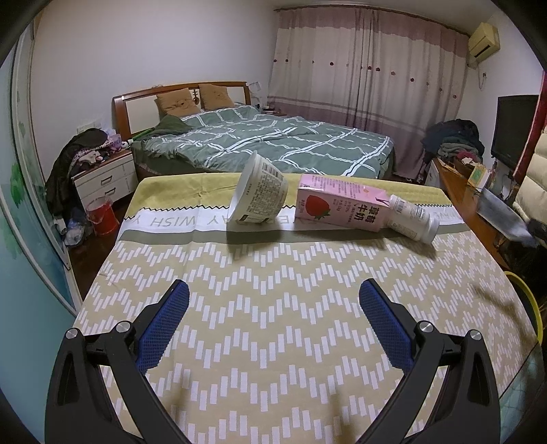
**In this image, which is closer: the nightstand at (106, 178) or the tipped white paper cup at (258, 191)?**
Looks like the tipped white paper cup.

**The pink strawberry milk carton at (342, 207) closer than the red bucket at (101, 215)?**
Yep

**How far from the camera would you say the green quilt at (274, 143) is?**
Its depth is about 120.1 cm.

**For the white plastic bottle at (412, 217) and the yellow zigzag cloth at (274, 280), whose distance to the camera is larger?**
The white plastic bottle is deeper.

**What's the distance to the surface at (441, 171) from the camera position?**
Somewhere near 123.6 cm.

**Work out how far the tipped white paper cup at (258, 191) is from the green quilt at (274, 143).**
They're about 107.2 cm apart.

